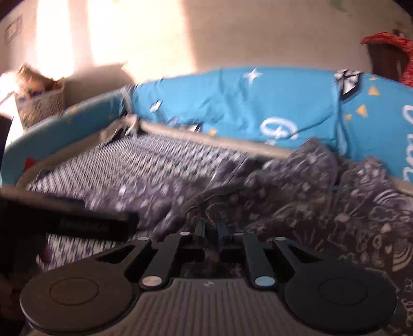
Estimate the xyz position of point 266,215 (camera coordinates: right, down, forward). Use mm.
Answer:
(69, 43, 218)

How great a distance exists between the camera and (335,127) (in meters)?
0.272

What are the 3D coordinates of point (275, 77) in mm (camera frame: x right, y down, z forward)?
(134, -201, 329)

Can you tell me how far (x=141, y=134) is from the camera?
1.845ft

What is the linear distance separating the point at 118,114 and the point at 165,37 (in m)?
0.436

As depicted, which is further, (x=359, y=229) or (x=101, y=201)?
(x=101, y=201)

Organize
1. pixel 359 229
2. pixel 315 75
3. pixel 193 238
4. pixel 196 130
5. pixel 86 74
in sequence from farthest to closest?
pixel 86 74 > pixel 196 130 > pixel 315 75 > pixel 359 229 > pixel 193 238

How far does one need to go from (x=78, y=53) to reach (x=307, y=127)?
3.296ft

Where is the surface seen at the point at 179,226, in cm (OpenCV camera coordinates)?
(-3.1, 5.1, 20.2)

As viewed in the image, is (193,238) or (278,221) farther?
(278,221)

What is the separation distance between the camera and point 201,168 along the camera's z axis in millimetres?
346

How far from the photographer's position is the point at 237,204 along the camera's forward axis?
218 mm

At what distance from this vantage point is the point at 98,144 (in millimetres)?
550

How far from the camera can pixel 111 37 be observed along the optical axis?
63.1 cm

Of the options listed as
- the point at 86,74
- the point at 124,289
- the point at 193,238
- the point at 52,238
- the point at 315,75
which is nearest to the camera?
the point at 124,289

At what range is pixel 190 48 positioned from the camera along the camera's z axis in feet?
2.427

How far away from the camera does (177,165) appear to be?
36.2 centimetres

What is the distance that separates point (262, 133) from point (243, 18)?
76.7cm

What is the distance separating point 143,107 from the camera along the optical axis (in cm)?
61.7

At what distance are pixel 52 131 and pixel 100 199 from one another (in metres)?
0.376

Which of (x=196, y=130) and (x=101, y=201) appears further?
(x=196, y=130)

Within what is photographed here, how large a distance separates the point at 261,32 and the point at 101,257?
1.063 m

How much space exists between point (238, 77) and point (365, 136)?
288 millimetres
